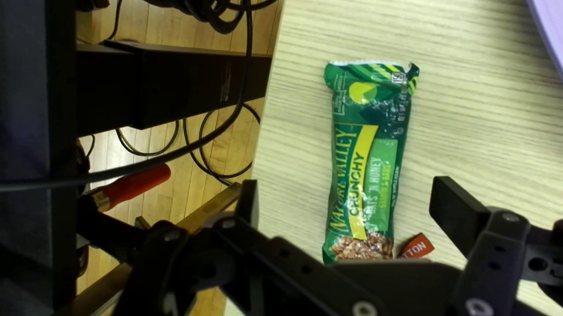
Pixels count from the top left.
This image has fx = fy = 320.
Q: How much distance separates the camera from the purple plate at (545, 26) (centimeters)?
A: ~14.2 cm
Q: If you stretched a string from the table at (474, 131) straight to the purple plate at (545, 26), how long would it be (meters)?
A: ~0.057 m
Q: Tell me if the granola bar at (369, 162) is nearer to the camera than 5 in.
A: no
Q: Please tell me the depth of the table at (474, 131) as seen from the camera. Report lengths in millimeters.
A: ~178 mm
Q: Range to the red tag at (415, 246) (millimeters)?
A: ~201 mm
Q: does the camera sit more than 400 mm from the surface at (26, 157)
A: no
